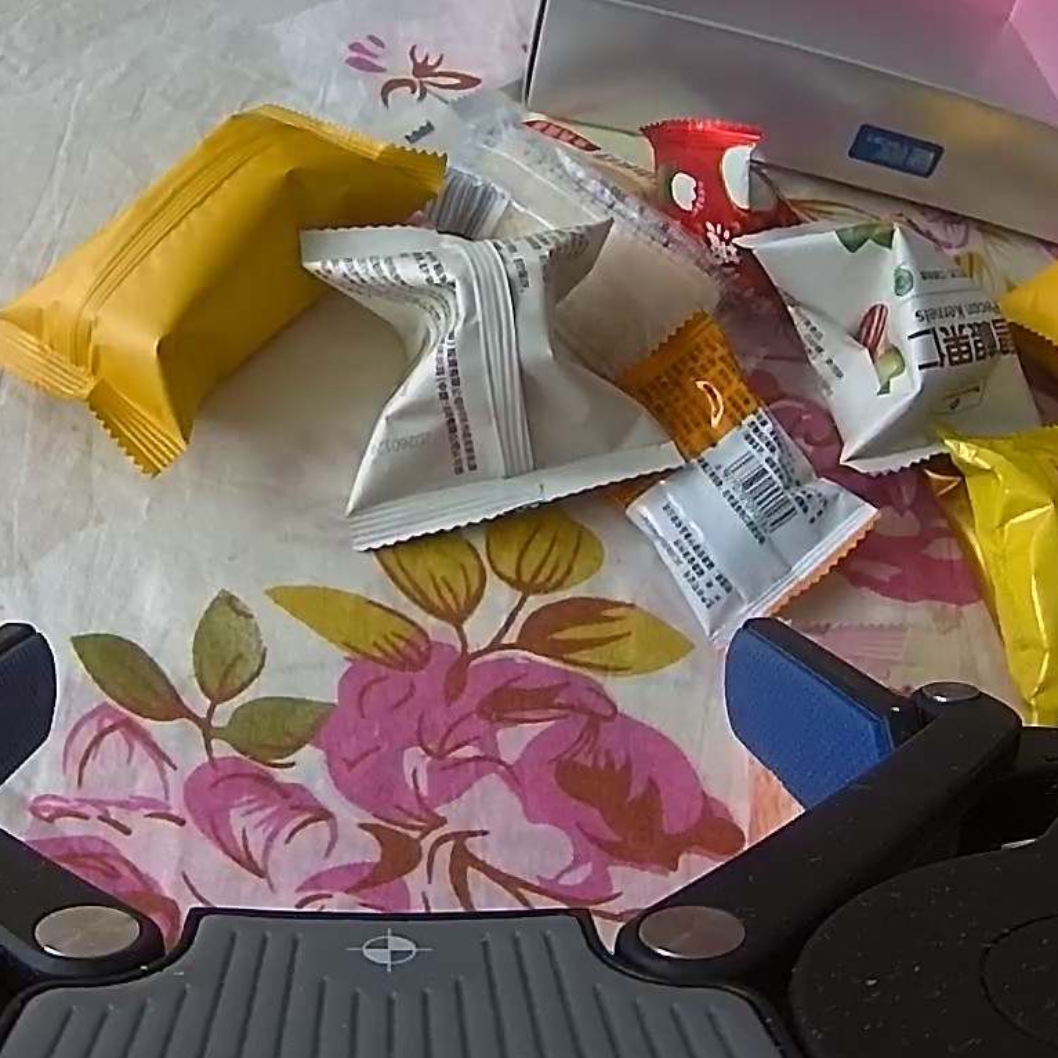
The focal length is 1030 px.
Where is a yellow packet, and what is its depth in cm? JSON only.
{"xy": [136, 326], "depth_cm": 23.6}
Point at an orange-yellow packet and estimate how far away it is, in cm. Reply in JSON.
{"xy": [1050, 513], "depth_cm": 20.0}
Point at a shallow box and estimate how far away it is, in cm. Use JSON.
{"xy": [903, 89], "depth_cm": 28.9}
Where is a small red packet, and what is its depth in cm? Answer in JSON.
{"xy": [712, 183], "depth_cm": 26.3}
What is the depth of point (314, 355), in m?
0.28
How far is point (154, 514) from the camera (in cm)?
24.2
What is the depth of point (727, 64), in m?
0.30
